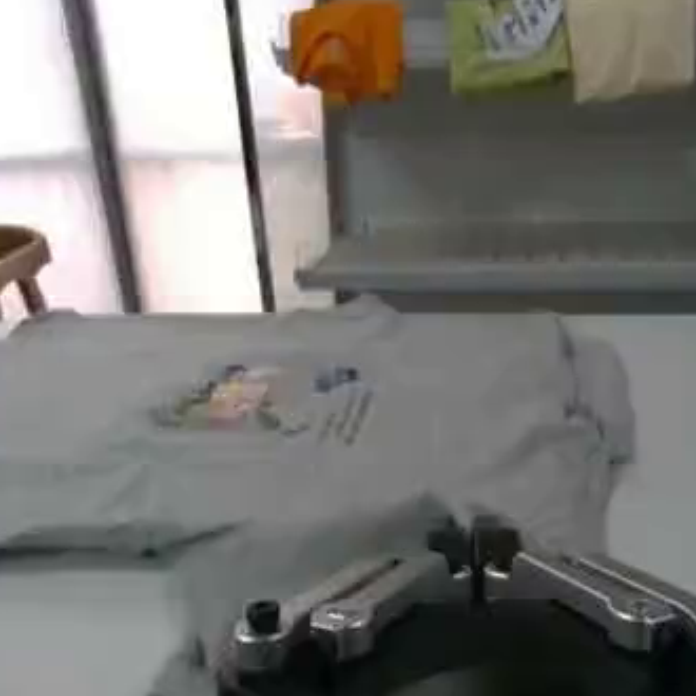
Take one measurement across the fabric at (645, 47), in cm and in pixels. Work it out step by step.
Physical size ~ 18.5 cm
Edges: (572, 47), (694, 47)
Apparent size = 694 - 572 = 122 px
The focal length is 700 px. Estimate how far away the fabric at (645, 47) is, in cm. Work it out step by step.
Distance = focal length * physical size / apparent size = 700 * 18.5 / 122 = 106.1 cm
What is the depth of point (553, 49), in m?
1.068
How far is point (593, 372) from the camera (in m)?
0.536
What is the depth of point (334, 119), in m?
1.499
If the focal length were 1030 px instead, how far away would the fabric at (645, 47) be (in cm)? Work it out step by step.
Distance = focal length * physical size / apparent size = 1030 * 18.5 / 122 = 156.2 cm
